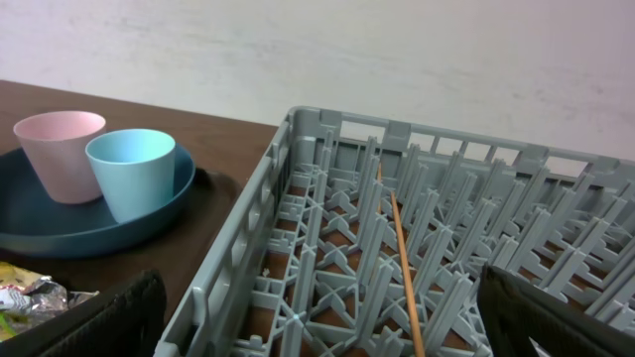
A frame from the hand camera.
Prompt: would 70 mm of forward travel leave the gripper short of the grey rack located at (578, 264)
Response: yes

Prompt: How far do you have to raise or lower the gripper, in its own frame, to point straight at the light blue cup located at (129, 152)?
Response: Down by 44 mm

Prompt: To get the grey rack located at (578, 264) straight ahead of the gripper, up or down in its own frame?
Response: Down

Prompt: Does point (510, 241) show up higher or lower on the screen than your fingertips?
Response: Higher

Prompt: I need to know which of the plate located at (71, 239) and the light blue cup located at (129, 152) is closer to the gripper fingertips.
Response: Nearer: the plate

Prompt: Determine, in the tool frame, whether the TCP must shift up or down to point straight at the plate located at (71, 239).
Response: Down

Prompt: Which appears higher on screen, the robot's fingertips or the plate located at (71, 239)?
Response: The plate located at (71, 239)

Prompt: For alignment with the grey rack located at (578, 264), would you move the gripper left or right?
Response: Right!

